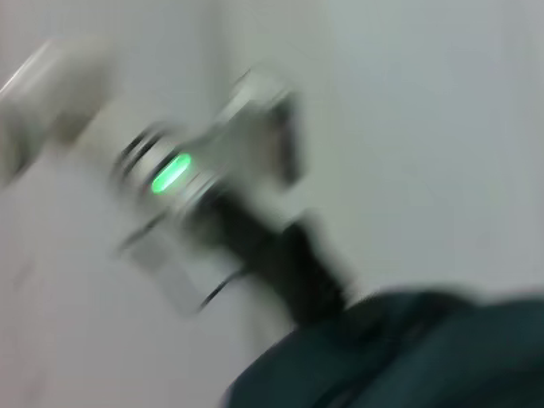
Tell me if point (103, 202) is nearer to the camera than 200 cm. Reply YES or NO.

YES

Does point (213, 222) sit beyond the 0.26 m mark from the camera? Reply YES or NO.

YES

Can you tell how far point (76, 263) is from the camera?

It's 144.7 cm away.

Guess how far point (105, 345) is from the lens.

It's roughly 144.5 cm from the lens.

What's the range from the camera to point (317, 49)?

The camera is 106.7 cm from point (317, 49).

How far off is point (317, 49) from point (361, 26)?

Looks like 11.7 cm.

